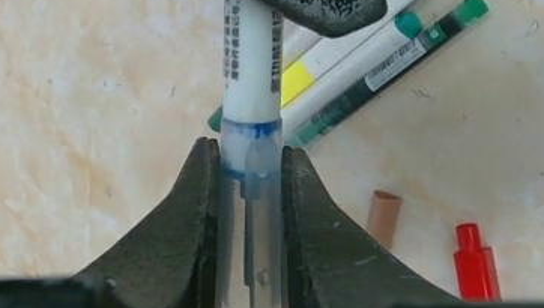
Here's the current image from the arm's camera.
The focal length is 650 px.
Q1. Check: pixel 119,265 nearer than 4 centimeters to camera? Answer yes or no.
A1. No.

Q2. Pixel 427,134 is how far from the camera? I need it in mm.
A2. 279

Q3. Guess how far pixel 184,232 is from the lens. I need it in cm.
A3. 9.7

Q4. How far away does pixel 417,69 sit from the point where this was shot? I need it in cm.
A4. 27.7

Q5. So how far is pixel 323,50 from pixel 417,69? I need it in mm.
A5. 42

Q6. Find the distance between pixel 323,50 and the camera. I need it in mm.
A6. 291

